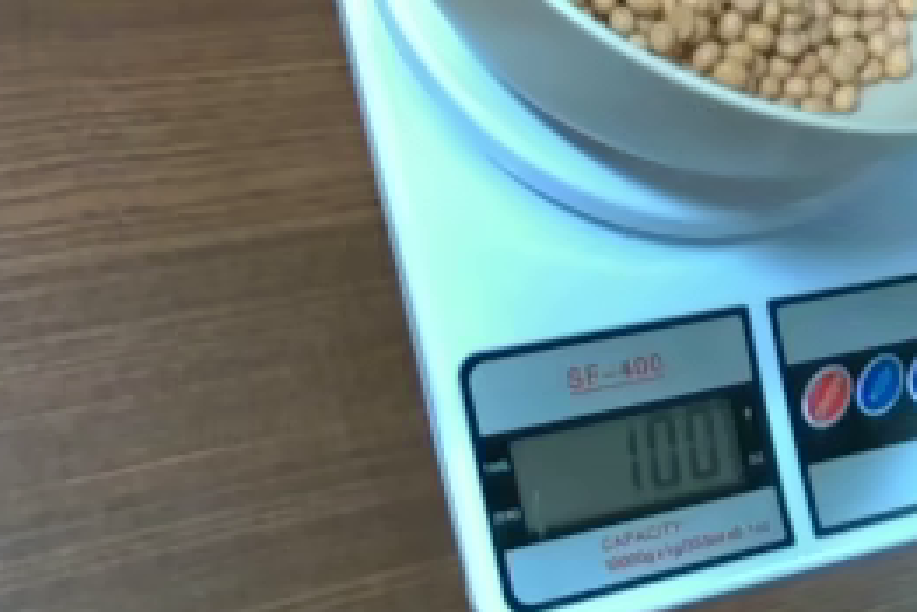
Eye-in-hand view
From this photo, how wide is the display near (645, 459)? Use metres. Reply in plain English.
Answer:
I'd say 0.020 meters.
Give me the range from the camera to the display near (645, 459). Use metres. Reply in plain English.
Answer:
The depth is 0.250 meters.
